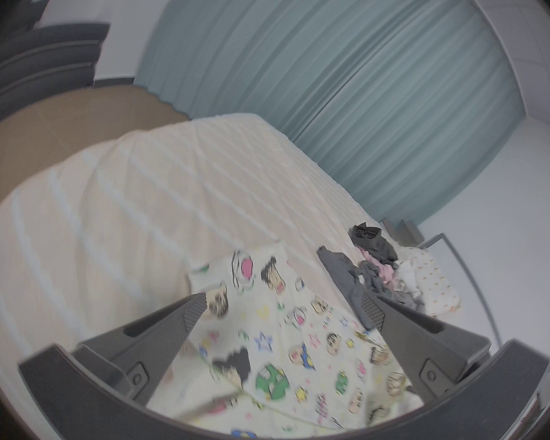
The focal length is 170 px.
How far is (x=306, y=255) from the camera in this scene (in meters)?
0.38

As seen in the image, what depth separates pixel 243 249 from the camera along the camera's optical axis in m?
0.28

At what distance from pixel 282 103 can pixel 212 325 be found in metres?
1.36

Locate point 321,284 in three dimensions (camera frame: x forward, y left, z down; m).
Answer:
(0.354, -0.105, 0.146)

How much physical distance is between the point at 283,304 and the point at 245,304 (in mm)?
76

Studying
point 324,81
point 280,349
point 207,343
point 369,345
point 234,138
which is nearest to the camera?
point 207,343

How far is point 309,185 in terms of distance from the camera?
687mm

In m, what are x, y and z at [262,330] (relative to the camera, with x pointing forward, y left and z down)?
(0.208, 0.018, 0.155)

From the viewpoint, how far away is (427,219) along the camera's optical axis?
145.1 centimetres

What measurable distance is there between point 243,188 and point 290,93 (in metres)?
1.09

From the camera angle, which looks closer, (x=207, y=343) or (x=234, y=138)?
(x=207, y=343)

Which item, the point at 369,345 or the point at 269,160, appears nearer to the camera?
the point at 369,345

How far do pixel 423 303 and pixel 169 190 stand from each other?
0.86 metres

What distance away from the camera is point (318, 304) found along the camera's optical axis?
305 millimetres

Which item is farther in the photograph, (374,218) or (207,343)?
(374,218)

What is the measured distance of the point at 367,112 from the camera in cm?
101.2

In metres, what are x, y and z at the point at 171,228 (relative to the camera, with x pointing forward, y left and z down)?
(0.221, 0.151, 0.014)

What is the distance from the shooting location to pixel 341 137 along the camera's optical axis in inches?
46.16

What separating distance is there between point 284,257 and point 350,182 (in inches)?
53.48

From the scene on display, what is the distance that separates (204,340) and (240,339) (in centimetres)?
4.7

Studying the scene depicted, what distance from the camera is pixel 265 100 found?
1089mm

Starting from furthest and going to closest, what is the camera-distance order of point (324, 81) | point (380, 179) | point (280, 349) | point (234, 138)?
point (380, 179), point (324, 81), point (234, 138), point (280, 349)

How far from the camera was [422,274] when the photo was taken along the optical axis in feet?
3.26
